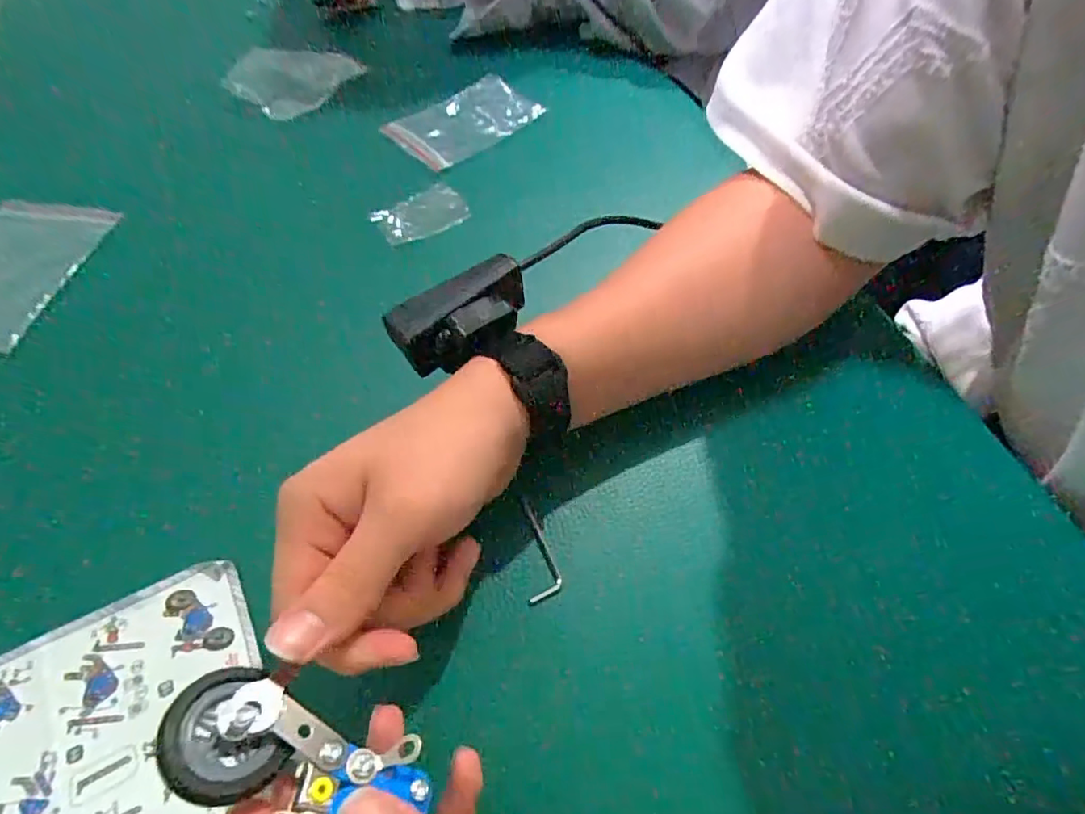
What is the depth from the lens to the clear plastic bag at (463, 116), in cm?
45.2
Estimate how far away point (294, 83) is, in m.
0.439
